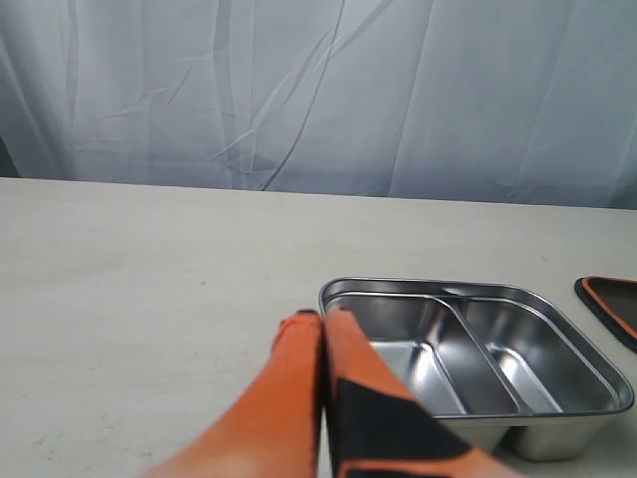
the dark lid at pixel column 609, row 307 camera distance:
573 mm
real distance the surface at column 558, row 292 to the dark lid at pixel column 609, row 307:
54 mm
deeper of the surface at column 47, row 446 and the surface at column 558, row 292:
the surface at column 558, row 292
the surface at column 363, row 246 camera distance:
612 mm
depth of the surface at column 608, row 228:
818 mm
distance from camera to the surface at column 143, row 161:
741 mm
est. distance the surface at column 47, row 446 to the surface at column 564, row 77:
852 mm
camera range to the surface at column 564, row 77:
815 mm
